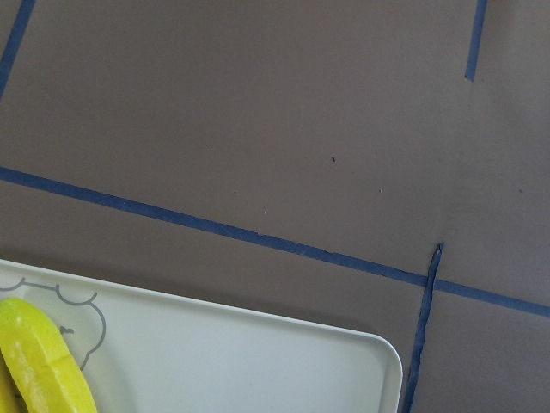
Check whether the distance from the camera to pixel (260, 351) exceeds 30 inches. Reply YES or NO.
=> NO
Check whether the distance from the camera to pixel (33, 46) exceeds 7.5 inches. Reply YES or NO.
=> YES
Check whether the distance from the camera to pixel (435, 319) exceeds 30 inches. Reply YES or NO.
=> NO
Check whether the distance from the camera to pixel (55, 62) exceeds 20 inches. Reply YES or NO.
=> NO
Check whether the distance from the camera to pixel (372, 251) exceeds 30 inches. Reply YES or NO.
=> NO
